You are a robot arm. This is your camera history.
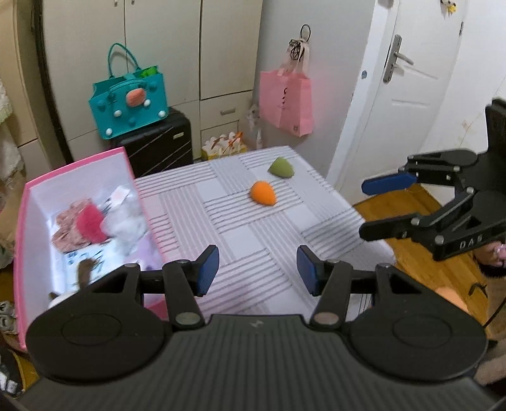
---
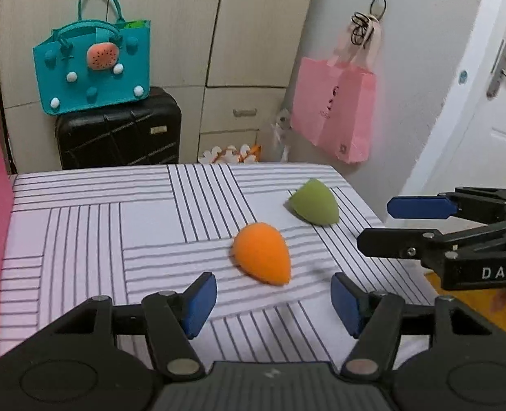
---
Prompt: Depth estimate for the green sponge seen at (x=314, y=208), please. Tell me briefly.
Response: 28.4 centimeters from the camera.

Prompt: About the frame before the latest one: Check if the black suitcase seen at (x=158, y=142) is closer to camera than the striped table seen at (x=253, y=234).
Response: no

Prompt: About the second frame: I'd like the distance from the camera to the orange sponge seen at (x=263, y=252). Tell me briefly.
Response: About 21.8 centimeters from the camera.

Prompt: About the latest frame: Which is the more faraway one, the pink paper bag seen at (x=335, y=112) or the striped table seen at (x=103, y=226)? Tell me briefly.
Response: The pink paper bag is further.

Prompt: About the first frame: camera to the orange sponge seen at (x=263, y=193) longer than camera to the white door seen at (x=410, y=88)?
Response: no

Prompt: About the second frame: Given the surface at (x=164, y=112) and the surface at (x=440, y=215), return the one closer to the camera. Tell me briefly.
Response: The surface at (x=440, y=215) sits closer.

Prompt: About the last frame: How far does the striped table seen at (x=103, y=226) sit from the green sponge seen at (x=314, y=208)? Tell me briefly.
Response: Straight line: 19.2 centimeters.

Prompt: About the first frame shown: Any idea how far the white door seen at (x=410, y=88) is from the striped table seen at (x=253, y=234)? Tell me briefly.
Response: Roughly 109.1 centimeters.

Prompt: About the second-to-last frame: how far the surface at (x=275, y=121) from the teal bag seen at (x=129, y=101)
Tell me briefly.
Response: Just about 65.9 centimeters.

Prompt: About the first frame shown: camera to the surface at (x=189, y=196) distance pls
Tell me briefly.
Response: It's about 43.3 centimeters away.

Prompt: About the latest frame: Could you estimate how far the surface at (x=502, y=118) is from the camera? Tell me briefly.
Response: That's 66.0 centimeters.

